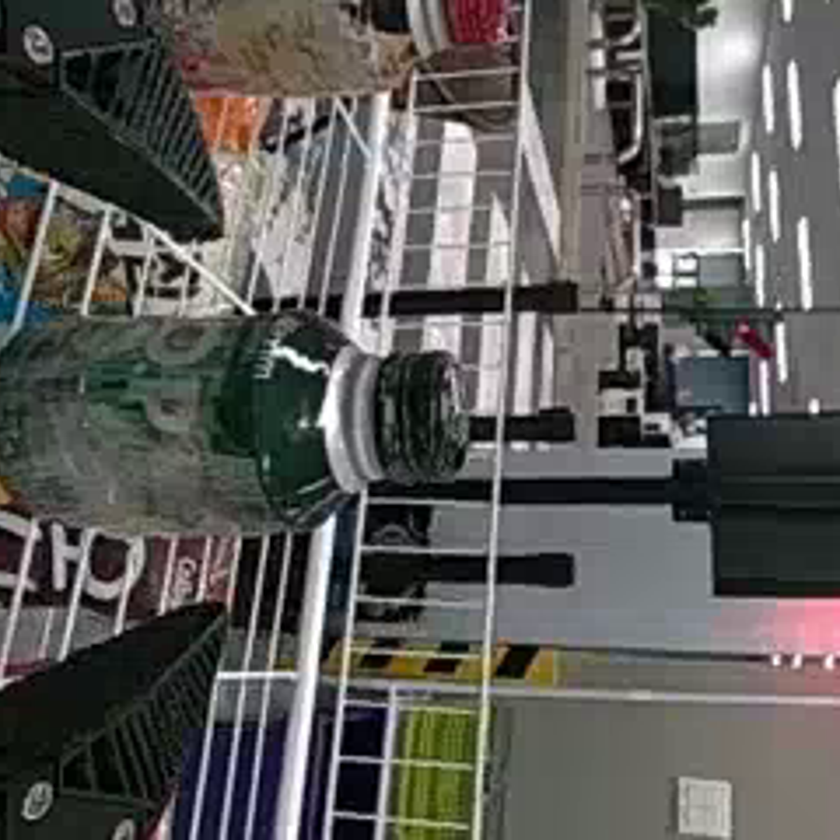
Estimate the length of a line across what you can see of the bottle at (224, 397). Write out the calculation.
Actual span ~ 5.9 cm
Edge pixels: (222, 318), (229, 532)
Span in the image = sqrt((229 - 222)**2 + (532 - 318)**2) = 214 px
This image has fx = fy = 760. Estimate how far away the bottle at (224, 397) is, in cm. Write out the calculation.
Depth = focal length * actual span / span in the image = 760 * 5.9 / 214 = 21.0 cm
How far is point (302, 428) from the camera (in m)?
0.198
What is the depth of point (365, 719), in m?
1.718
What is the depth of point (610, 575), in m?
2.084
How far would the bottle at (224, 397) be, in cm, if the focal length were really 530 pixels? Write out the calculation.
Depth = focal length * actual span / span in the image = 530 * 5.9 / 214 = 14.6 cm
